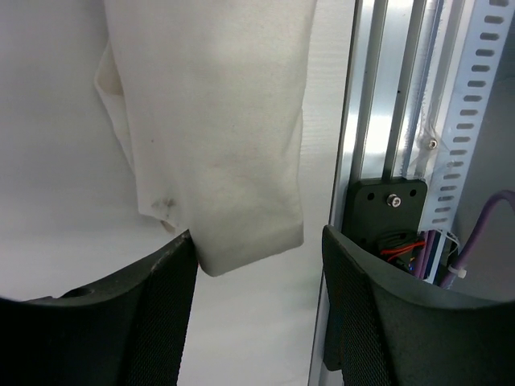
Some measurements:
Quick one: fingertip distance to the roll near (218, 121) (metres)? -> 0.058 m.
